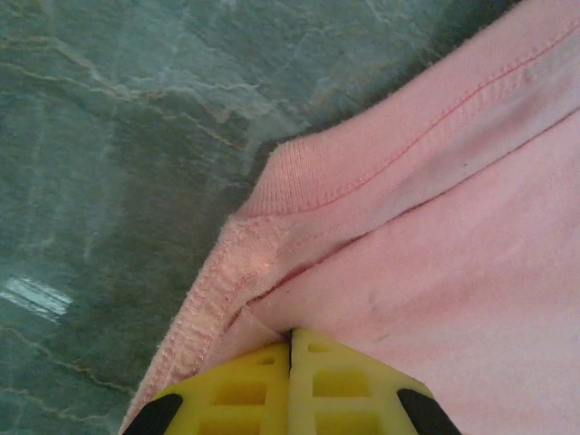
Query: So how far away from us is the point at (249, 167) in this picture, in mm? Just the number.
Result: 86
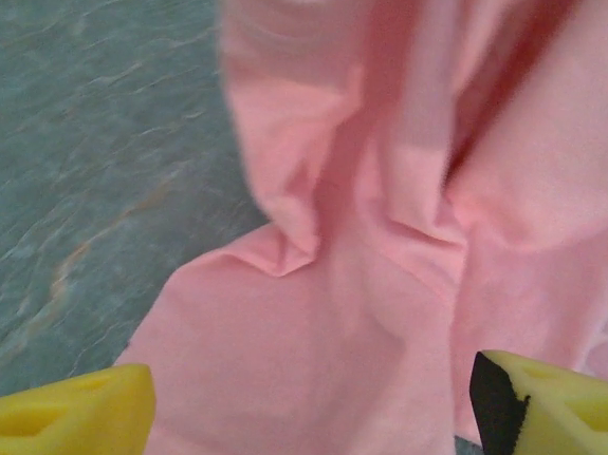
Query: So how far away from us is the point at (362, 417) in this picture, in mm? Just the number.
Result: 177
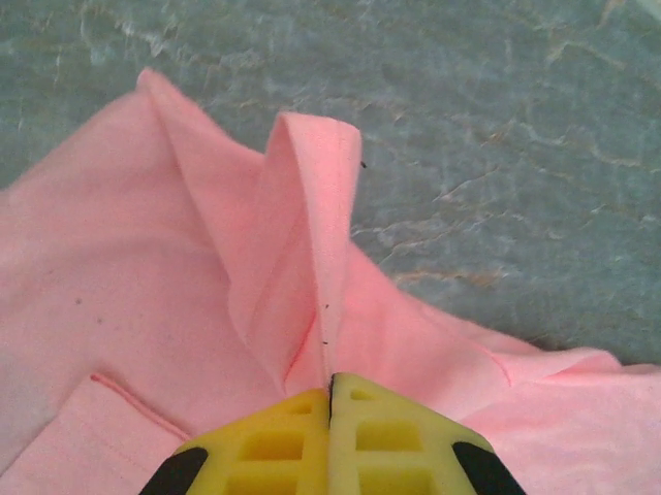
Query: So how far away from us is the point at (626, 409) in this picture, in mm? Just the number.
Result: 276
